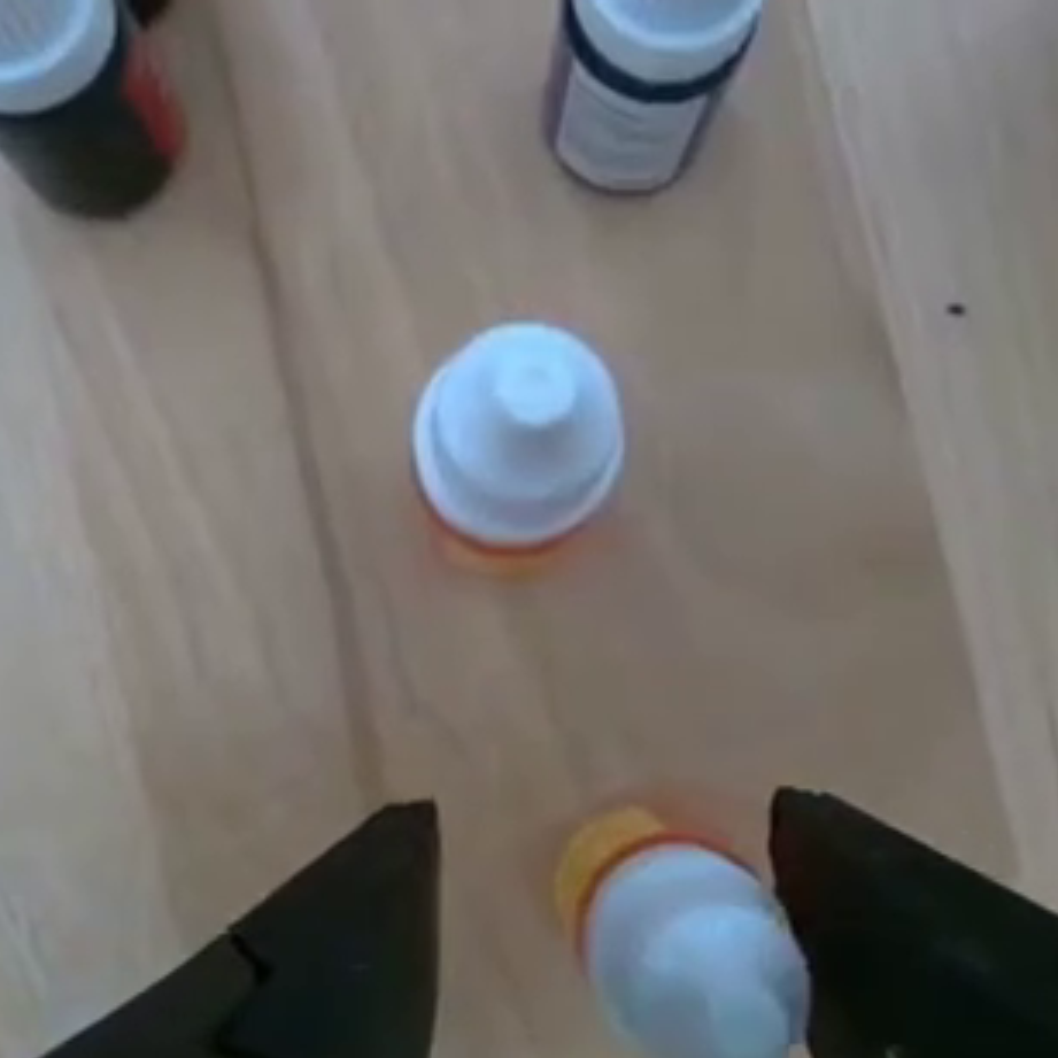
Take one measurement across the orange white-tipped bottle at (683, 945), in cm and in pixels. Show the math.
Real size ≈ 1.7 cm
Endpoints: (593, 988), (774, 903)
Apparent size = √((774 - 593)² + (988 - 903)²) = 200 px
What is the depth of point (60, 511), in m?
0.123
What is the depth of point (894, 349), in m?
0.127
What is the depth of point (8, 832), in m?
0.122
